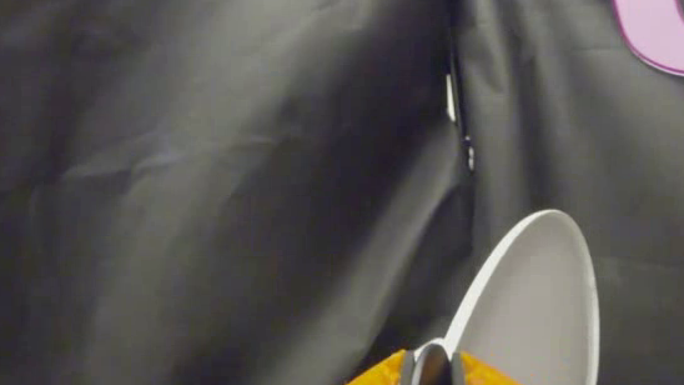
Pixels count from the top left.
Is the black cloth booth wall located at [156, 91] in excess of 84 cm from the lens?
No
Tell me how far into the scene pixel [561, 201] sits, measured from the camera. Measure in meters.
About 0.558 m.
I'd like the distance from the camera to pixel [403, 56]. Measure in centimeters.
50.3 cm from the camera.
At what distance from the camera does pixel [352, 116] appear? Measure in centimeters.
Roughly 46.4 cm from the viewpoint.
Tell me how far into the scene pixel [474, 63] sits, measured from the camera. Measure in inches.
It's 22.0 in away.
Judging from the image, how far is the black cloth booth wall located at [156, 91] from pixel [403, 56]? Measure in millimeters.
~319 mm
